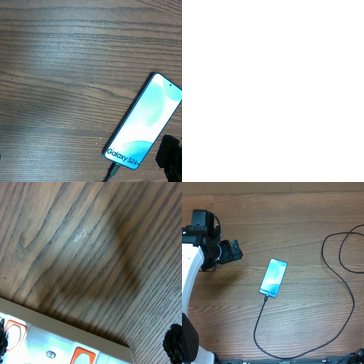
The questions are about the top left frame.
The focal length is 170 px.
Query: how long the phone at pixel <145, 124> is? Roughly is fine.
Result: ~6in
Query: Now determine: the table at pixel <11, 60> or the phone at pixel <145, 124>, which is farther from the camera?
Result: The phone
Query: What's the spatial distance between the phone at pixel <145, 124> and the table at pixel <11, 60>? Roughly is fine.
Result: ~9in
